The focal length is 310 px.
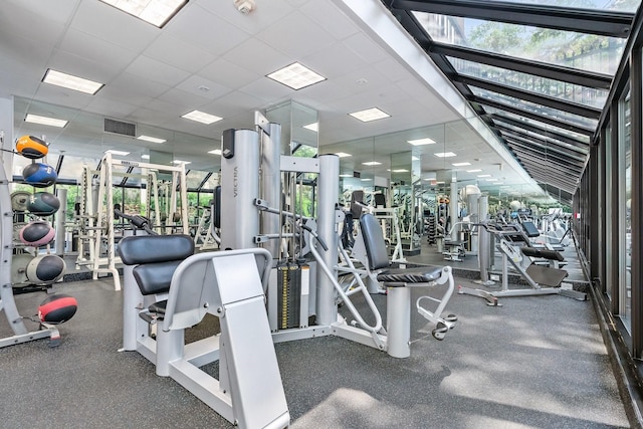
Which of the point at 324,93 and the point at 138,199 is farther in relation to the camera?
the point at 138,199

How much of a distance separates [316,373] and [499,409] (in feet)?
3.61

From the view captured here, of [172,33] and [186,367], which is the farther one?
[172,33]

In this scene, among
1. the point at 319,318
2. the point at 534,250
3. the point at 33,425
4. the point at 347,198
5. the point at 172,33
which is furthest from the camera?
the point at 347,198

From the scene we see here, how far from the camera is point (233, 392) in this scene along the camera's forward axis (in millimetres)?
1355

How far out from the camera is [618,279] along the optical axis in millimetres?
2809

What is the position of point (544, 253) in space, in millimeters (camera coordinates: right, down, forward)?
(3063, 539, 4250)

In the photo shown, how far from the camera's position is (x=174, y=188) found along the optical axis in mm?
5539

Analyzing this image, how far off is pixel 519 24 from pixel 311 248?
307 centimetres

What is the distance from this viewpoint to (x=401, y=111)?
6062 mm

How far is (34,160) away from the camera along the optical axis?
2.70 m

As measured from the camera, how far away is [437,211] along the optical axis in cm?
761

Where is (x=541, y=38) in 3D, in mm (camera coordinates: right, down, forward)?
(2336, -1871, 3285)

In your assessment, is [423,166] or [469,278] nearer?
[469,278]

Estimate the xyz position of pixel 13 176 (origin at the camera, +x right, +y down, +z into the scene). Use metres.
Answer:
(-5.68, -0.70, 5.69)

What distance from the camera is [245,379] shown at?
137cm

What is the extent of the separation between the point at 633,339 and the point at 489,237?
3085 mm

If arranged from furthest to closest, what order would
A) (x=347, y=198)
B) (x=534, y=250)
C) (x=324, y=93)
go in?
(x=347, y=198)
(x=324, y=93)
(x=534, y=250)

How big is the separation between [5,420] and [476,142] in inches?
336

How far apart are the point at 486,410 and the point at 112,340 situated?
2926 millimetres

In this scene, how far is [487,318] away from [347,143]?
644cm

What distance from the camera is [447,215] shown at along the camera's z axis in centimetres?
793

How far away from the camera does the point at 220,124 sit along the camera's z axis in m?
6.93
